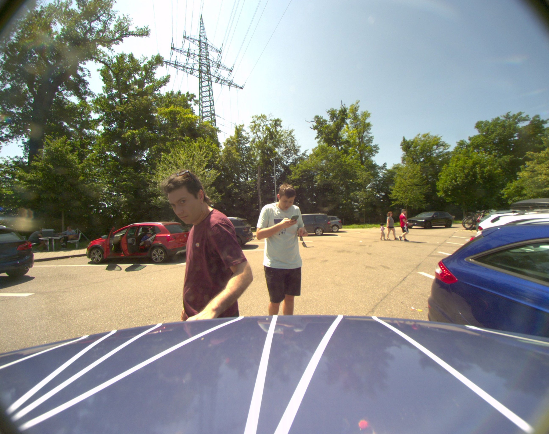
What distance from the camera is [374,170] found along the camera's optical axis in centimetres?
3424

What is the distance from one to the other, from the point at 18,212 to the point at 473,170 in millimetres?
50264

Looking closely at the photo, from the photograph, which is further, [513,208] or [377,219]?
[377,219]

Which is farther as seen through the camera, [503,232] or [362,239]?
[362,239]

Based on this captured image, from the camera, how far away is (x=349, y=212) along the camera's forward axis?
31607mm

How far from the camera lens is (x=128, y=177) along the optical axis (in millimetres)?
20608

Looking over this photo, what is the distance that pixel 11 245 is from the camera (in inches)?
210

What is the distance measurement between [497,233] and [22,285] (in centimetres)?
1141

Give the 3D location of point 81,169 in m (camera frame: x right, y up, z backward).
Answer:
(-12.31, 3.15, -12.22)

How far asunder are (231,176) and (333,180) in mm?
13937

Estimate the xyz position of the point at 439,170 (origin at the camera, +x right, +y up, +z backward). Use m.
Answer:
(32.05, 9.61, -37.77)

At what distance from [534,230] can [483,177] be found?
2951 cm

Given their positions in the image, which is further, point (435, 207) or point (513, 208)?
point (435, 207)

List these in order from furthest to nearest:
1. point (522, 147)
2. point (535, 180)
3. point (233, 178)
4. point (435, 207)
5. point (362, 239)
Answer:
point (522, 147)
point (435, 207)
point (233, 178)
point (535, 180)
point (362, 239)

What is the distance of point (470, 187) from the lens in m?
23.8

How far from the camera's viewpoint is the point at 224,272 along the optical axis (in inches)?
42.0

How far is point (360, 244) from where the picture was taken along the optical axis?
35.0 feet

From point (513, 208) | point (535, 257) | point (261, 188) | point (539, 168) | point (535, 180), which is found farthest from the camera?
point (261, 188)

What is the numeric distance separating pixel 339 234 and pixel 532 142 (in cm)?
6199

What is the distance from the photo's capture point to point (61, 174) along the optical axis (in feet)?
39.9

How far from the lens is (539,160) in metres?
14.2

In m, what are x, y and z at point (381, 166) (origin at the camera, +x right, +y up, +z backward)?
(21.75, 10.81, -39.55)

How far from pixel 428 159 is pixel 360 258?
143ft
